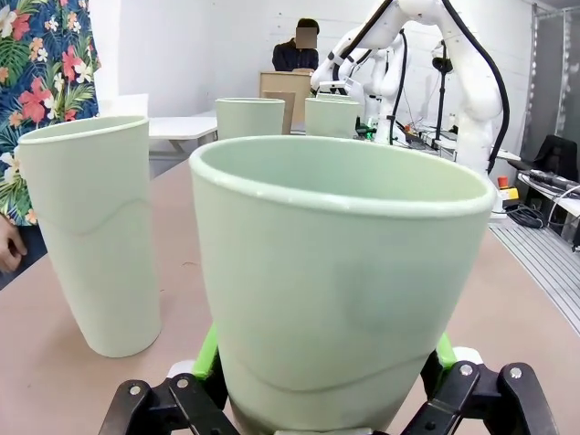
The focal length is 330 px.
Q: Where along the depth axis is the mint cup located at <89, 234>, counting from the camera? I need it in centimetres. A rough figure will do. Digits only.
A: 16
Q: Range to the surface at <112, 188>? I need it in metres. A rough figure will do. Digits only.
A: 0.16
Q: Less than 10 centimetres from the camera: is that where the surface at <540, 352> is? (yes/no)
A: no
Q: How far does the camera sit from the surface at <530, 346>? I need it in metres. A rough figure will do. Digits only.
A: 0.22
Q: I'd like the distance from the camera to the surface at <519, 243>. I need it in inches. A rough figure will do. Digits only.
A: 30
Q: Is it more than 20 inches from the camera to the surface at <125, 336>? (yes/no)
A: no
